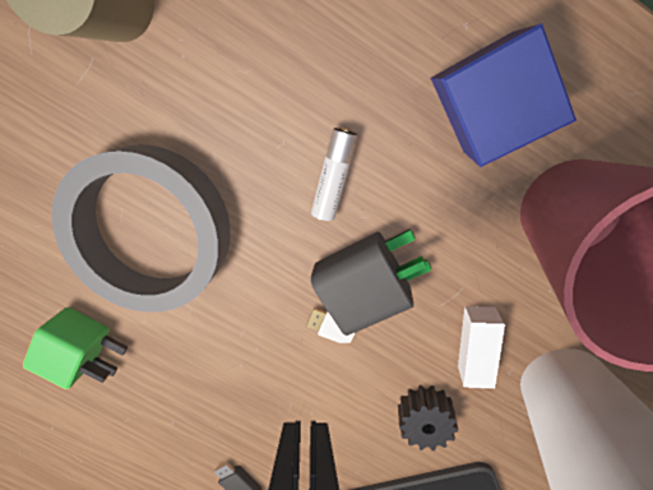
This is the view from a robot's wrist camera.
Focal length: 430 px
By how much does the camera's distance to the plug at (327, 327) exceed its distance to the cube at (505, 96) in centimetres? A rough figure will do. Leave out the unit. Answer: 9
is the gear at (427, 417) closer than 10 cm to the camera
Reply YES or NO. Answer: NO
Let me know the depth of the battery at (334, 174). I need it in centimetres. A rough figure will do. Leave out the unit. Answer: 23
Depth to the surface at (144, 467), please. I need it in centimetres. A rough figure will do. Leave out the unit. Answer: 36
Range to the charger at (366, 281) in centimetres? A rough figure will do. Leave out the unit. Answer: 24
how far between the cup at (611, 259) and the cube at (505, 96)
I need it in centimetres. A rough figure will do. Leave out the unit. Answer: 11
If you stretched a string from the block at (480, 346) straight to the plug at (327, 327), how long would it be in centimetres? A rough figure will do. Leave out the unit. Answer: 9
